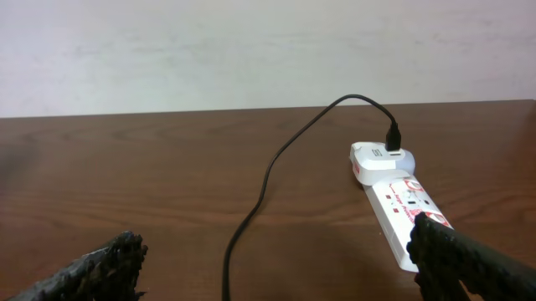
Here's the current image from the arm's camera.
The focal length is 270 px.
Relative to my fingertips, how far to the side is the white adapter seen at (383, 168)? Roughly is fine. Reply in plain English. Answer: That's 140 mm to the right.
Would moving the gripper 100 mm in its pointing direction leave it still before the white adapter? Answer: Yes
